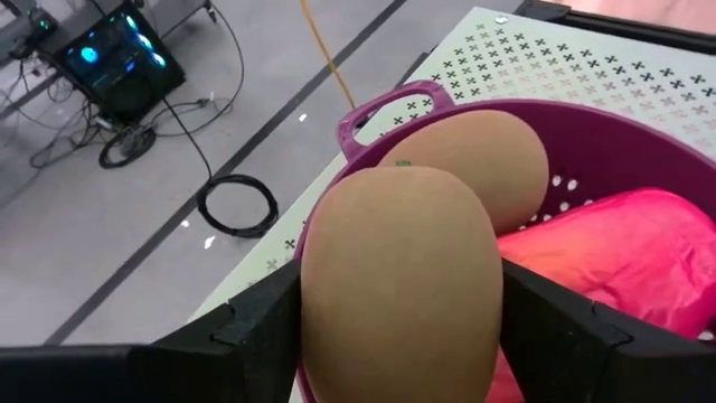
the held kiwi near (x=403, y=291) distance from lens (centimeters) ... 7
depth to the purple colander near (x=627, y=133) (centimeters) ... 13
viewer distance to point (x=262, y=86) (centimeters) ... 193
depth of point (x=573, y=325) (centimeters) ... 7
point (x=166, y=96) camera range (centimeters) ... 210
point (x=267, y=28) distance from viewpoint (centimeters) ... 222
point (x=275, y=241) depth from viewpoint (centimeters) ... 22
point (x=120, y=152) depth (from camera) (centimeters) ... 190
